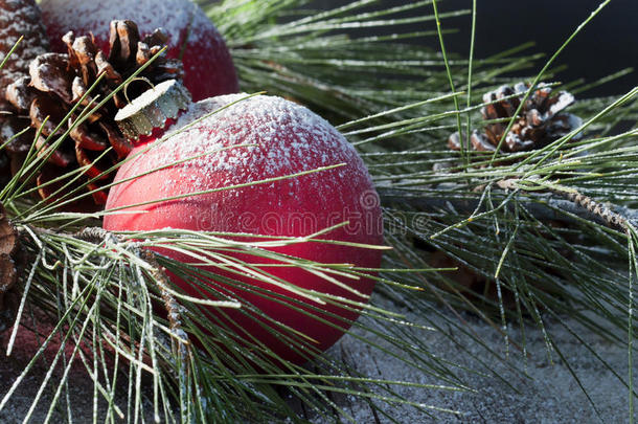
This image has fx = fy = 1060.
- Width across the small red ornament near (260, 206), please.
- 2.7 inches
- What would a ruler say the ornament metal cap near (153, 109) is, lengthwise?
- 0.7 inches
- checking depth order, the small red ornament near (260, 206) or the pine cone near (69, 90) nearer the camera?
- the small red ornament
